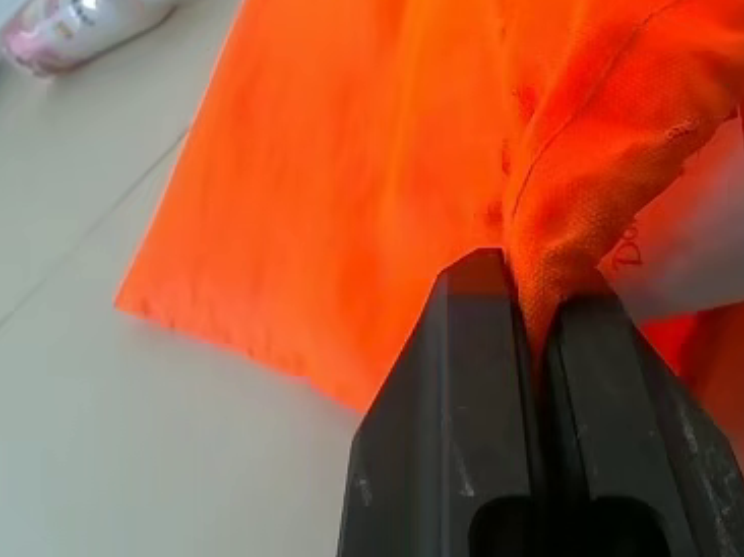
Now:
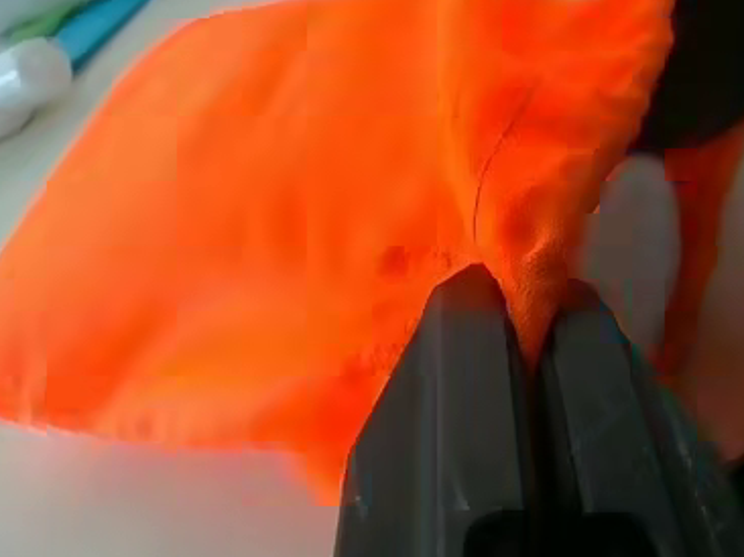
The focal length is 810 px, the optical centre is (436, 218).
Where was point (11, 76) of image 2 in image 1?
out of view
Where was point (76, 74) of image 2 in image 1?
out of view
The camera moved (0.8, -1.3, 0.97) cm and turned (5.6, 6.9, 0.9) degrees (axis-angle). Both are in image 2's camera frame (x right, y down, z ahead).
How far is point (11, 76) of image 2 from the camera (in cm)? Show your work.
Same point in image 1: out of view, so can't triangulate
Depth ~ 33.9 cm
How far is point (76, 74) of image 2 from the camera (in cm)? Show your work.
Same point in image 1: out of view, so can't triangulate
Depth ~ 37.1 cm
